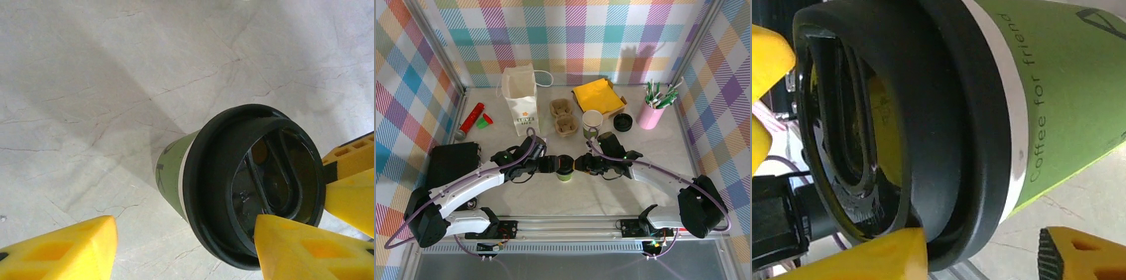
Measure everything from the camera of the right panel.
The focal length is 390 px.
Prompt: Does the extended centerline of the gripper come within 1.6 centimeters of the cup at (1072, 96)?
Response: No

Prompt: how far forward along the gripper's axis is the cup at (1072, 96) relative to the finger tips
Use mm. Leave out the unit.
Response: 30

